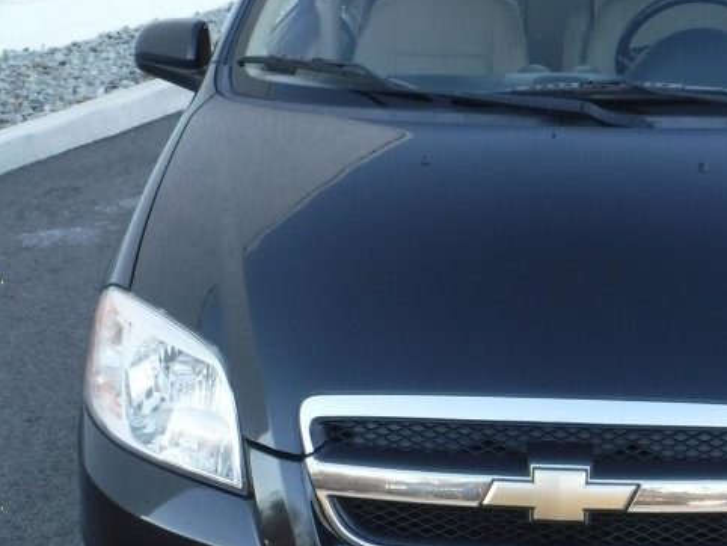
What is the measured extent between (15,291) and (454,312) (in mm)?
3182

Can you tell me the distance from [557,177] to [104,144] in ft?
17.1

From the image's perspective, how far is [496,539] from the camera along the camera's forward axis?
6.39 ft

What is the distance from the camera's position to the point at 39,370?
4.25 metres

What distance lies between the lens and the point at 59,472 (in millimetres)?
3578

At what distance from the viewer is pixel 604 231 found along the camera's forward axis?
2.37 meters

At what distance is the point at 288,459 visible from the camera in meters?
2.02

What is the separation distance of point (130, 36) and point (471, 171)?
781 cm

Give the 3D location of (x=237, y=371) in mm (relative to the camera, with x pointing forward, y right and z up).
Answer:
(2131, -206, -163)

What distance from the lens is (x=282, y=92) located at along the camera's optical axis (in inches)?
120

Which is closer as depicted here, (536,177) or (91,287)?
(536,177)

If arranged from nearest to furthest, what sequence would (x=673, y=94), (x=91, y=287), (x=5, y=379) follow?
1. (x=673, y=94)
2. (x=5, y=379)
3. (x=91, y=287)

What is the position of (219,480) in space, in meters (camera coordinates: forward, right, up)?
(2.09, -0.23, -0.34)

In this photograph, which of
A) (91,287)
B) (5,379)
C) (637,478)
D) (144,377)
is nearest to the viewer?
(637,478)

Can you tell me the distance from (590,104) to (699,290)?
760 mm

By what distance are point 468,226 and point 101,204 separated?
155 inches

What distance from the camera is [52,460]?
365 cm

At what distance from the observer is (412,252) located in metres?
2.35

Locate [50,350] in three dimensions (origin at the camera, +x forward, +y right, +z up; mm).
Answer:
(4405, -1050, -264)

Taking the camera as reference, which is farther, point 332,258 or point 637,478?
point 332,258

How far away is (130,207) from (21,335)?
153 centimetres

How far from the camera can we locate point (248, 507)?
2033 mm

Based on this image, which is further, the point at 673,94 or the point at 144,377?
the point at 673,94
